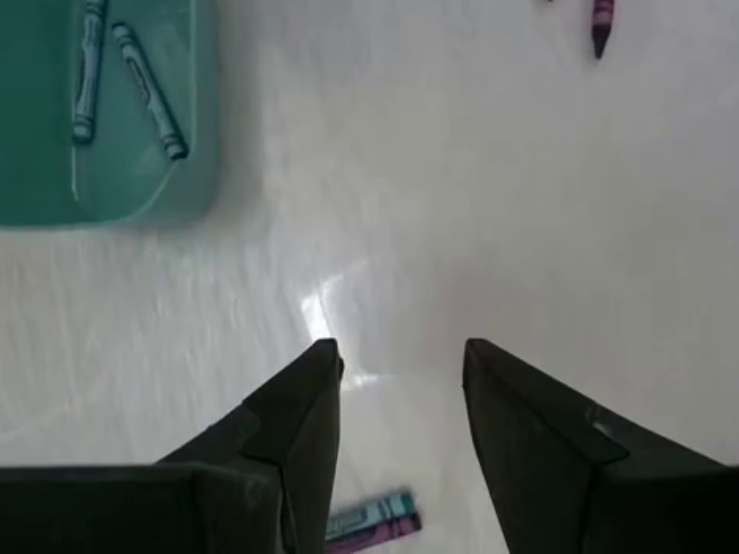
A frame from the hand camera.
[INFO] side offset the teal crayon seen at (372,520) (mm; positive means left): +2
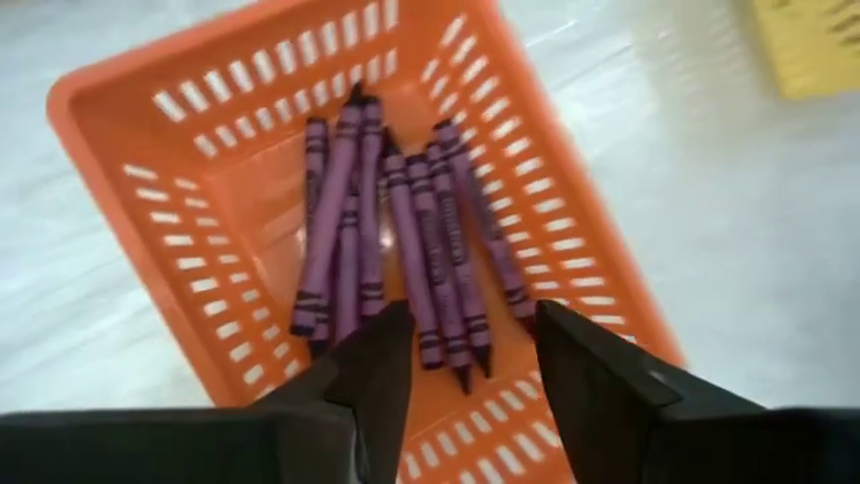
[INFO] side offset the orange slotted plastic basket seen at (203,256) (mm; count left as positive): +78
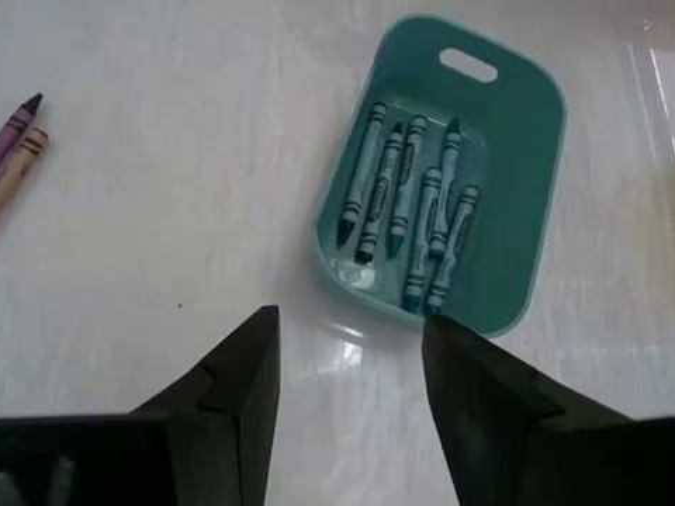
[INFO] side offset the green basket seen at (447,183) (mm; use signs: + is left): -71
